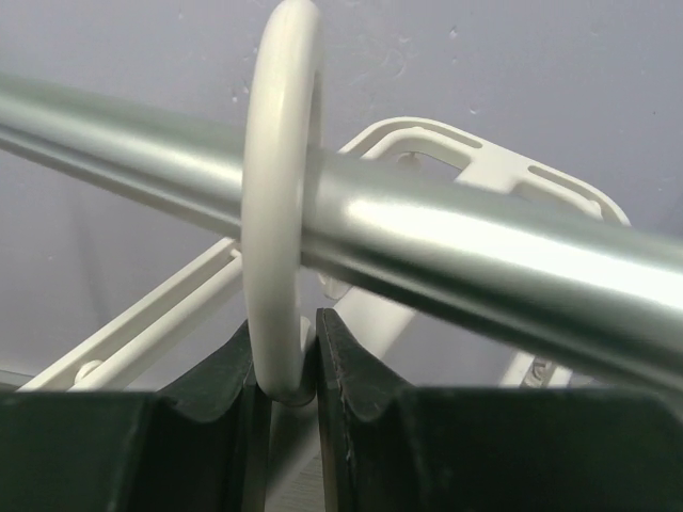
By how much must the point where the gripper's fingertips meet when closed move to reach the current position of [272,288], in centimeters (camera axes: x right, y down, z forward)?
(0.4, -1.4, -7.2)

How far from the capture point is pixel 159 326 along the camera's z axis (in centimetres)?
15.9

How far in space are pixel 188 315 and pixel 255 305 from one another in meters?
0.097

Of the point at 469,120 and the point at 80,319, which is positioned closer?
the point at 469,120

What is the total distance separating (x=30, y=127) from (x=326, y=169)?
7.4 cm

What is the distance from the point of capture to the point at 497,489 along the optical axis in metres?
0.031

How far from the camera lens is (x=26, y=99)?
0.336 feet

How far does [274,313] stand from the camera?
0.080m

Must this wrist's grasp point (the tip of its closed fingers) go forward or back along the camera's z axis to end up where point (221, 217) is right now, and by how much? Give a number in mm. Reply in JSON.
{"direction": "back", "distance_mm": 64}

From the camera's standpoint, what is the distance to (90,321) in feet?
2.014

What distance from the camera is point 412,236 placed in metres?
0.069

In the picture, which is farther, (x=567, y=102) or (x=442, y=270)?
(x=567, y=102)

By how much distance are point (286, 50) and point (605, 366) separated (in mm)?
64

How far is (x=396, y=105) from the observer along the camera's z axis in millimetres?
413

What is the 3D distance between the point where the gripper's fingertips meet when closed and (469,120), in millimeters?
324

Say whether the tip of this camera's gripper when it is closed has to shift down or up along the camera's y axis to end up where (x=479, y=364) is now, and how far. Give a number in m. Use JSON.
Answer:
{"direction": "down", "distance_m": 0.112}

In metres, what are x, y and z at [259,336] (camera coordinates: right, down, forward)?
(-0.015, 0.015, 0.085)

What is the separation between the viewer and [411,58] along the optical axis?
0.391 metres

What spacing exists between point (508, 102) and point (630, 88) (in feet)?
0.295

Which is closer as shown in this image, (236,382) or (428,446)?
(428,446)

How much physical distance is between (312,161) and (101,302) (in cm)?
60.8

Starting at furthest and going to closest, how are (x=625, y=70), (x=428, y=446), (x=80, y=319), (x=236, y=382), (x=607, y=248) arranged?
(x=80, y=319)
(x=625, y=70)
(x=236, y=382)
(x=607, y=248)
(x=428, y=446)

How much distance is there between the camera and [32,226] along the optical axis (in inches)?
21.21

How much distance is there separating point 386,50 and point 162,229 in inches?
12.14

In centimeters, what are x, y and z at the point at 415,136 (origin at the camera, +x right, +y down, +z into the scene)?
(3.9, -6.5, 25.5)

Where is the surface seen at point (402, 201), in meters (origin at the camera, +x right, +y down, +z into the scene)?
(0.009, -0.008, 0.071)

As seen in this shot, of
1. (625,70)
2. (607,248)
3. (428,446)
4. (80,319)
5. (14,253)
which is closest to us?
(428,446)
